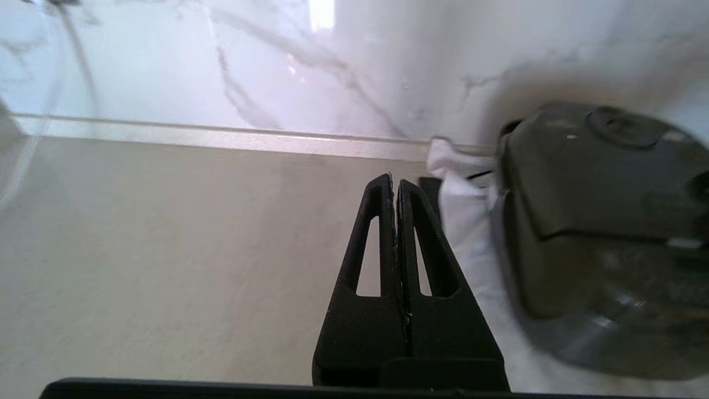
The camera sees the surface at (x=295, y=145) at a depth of 0.73 m.
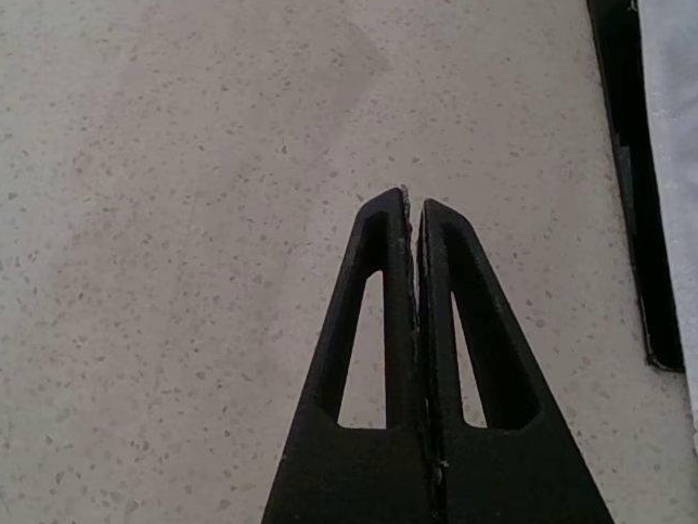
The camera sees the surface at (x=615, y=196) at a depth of 0.36 m.
